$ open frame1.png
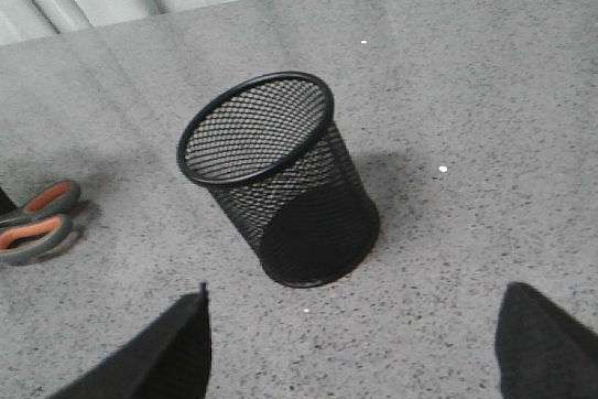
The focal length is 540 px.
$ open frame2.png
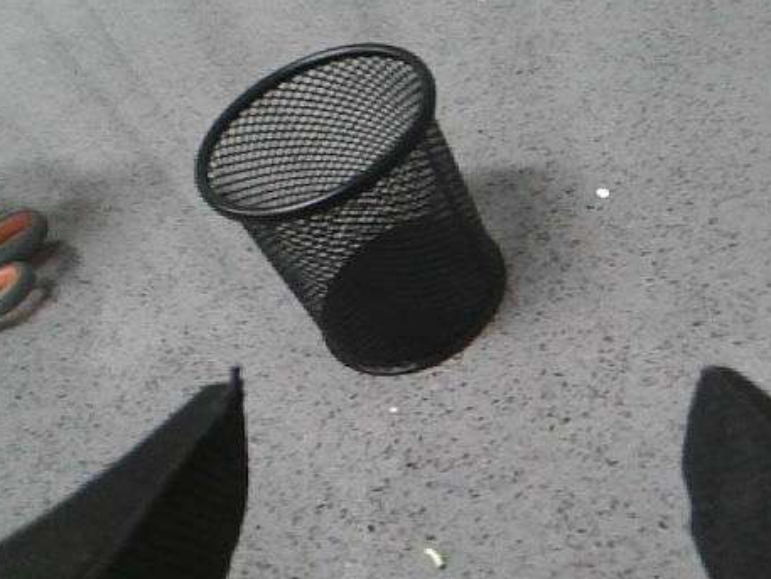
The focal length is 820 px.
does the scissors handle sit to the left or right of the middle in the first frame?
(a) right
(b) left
(b) left

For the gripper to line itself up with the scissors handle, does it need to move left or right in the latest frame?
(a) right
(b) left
(b) left

